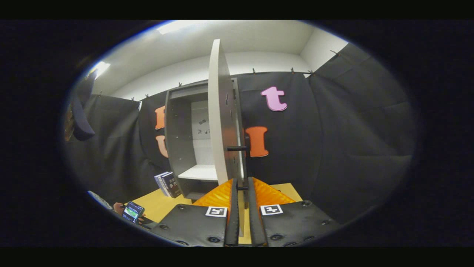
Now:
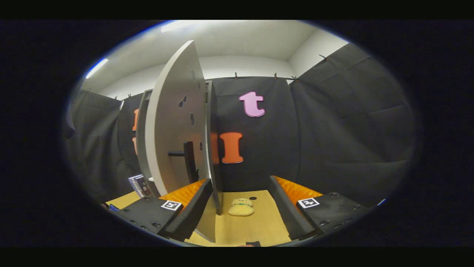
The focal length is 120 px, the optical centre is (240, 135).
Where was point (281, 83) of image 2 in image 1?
[299, 78]
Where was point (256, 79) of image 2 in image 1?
[274, 74]
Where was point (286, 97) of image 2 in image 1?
[306, 91]
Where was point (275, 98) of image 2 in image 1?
[295, 92]
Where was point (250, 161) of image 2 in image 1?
[275, 155]
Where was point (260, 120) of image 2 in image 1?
[283, 114]
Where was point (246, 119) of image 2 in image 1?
[270, 114]
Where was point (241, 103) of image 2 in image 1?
[263, 98]
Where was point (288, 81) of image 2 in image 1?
[305, 75]
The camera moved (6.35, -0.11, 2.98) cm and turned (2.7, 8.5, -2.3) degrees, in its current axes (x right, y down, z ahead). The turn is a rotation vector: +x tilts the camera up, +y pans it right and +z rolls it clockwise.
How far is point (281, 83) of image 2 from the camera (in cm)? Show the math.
In image 1: (299, 78)
Lens distortion: too large to triangulate
Depth by eye ~ 103.9 cm
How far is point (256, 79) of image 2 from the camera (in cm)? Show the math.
In image 1: (274, 74)
Lens distortion: too large to triangulate
Depth by eye ~ 103.8 cm
